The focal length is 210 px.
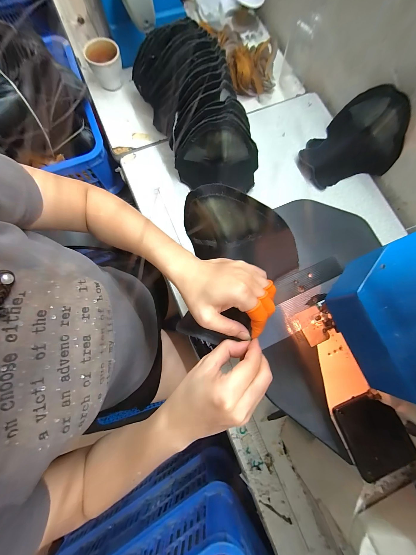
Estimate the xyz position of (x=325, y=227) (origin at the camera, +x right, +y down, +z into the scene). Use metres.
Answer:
(0.163, -0.068, 0.293)

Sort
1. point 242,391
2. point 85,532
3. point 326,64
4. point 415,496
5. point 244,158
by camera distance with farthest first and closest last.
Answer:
point 85,532
point 326,64
point 244,158
point 415,496
point 242,391

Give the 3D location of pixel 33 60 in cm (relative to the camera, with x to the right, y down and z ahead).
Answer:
(-38.4, -47.8, 47.6)

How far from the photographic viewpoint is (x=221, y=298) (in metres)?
0.218

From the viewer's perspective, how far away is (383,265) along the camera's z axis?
0.532ft

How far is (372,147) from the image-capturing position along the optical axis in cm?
44.6

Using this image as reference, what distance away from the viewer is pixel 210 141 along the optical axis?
38.9 centimetres

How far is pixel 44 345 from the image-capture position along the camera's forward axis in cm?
21.5

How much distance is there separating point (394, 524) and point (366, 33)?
731 mm

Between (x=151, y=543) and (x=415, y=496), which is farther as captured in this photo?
(x=151, y=543)

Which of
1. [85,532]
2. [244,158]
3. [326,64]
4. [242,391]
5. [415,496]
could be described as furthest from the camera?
[85,532]

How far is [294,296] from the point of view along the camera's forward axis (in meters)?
0.272

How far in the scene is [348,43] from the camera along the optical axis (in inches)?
17.09

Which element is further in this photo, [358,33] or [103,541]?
[103,541]

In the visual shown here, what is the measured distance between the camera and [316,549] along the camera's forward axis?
0.357m

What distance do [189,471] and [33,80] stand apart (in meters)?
1.068

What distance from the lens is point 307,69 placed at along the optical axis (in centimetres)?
52.8

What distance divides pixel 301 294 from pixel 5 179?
13.79 inches

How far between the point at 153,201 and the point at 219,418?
461 mm

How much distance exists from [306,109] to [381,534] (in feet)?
2.441

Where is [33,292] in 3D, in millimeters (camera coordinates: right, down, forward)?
(-171, 15, 210)

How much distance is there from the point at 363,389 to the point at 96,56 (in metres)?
0.811

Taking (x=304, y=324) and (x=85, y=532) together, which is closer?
(x=304, y=324)
